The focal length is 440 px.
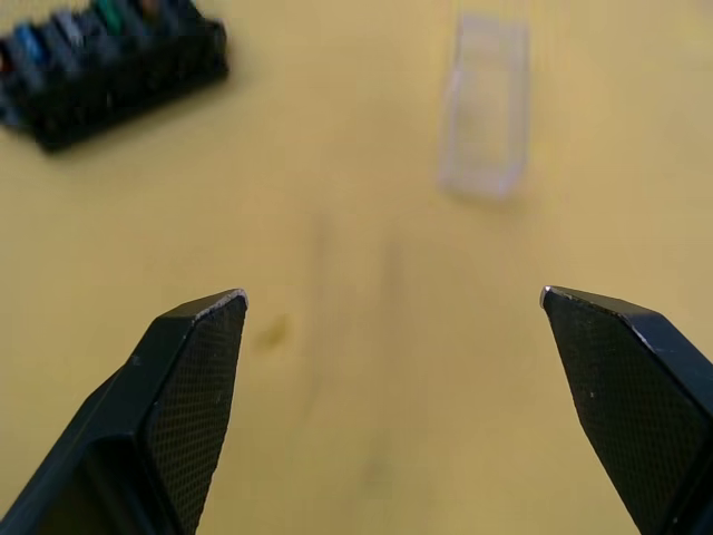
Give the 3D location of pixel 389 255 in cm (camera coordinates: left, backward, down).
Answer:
(-1.5, -18.6, -0.4)

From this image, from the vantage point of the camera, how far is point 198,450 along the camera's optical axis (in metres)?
0.071

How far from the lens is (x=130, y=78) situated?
0.620 feet

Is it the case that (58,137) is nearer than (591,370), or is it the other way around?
(591,370)

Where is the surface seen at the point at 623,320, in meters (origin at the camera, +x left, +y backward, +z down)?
(-0.046, -0.073, 0.009)

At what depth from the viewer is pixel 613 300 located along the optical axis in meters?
0.084

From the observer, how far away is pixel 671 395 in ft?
0.202

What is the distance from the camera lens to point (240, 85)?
21.3cm

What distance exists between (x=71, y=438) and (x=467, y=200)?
0.174 meters

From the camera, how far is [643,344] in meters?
0.067

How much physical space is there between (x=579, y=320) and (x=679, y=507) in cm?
3.4

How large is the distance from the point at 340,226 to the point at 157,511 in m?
0.142

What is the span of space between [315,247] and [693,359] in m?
0.140

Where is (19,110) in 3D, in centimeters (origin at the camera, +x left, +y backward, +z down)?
(13.7, -17.5, -6.3)

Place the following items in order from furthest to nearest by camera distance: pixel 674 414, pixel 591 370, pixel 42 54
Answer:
pixel 42 54, pixel 591 370, pixel 674 414

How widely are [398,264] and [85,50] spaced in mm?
158

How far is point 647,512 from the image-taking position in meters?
0.067

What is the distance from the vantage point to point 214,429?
3.09 inches

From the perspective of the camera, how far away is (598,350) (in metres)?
0.079

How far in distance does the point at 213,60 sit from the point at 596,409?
0.685 ft

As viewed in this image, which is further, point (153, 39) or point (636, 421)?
point (153, 39)

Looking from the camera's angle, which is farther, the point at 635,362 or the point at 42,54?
the point at 42,54

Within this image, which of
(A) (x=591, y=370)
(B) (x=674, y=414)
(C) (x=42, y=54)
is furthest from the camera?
(C) (x=42, y=54)
